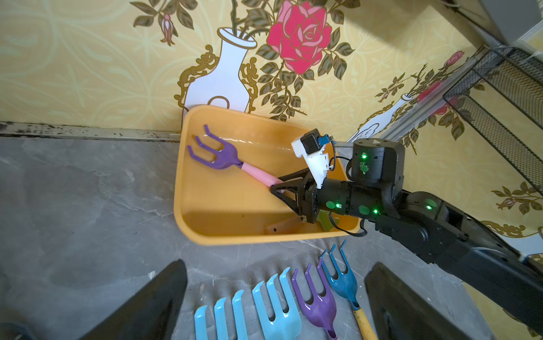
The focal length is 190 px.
- the hand rake seen at (223, 157) distance from fingertips (cm): 31.5
